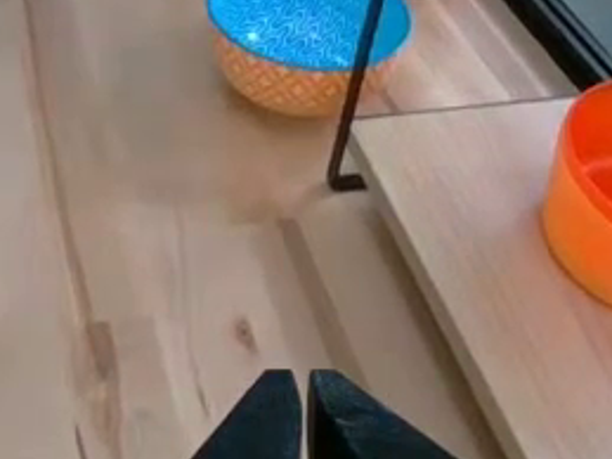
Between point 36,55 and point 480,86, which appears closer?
point 36,55

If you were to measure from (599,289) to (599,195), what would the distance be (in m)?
0.05

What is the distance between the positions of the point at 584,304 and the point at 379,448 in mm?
290

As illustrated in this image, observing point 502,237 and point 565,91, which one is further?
point 565,91

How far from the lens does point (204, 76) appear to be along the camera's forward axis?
1.605 feet

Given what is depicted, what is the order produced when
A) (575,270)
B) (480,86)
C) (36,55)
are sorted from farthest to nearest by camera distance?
1. (480,86)
2. (36,55)
3. (575,270)

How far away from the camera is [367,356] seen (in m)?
0.36

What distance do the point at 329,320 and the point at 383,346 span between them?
2.9 centimetres

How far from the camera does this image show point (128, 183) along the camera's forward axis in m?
0.42

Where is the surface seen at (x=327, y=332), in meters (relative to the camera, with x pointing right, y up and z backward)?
(0.010, -0.050, -0.369)

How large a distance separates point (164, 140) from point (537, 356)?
23.8 centimetres

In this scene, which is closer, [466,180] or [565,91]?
[466,180]

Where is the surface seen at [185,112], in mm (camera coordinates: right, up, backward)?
(-73, 70, -463)

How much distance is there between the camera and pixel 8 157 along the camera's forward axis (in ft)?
1.36

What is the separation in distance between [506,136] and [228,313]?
0.18m

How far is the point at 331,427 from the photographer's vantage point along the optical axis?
3.42 inches

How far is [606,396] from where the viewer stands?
315mm

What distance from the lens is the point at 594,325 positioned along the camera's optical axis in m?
0.34

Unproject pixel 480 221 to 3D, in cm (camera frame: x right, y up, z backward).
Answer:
(8.2, 0.3, -37.3)

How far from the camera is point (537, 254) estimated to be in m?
0.36

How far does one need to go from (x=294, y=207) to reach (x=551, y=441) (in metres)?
0.19

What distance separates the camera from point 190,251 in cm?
39.0

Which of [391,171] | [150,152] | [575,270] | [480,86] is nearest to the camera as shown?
[575,270]
